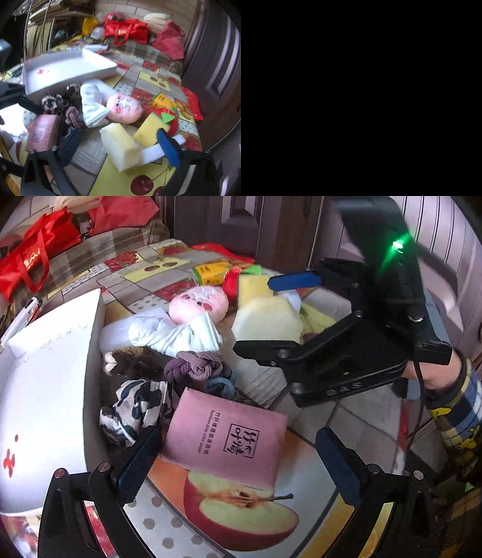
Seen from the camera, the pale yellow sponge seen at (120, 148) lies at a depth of 9.2 centimeters.
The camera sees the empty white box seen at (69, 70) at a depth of 27.9 centimeters.
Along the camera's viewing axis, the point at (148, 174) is 11.5 centimeters out.
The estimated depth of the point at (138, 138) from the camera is 15.7 centimeters.
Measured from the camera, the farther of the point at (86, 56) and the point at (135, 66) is the point at (135, 66).
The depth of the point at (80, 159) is 11.2 centimeters.
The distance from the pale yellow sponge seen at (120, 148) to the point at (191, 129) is 25.0 centimeters.
